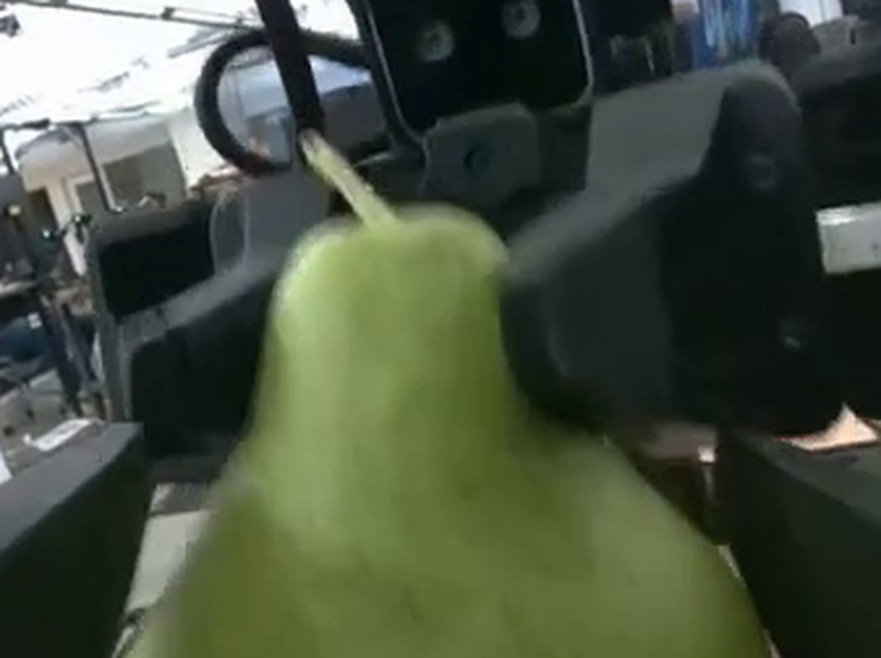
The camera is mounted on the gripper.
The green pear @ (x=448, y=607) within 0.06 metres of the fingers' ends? yes
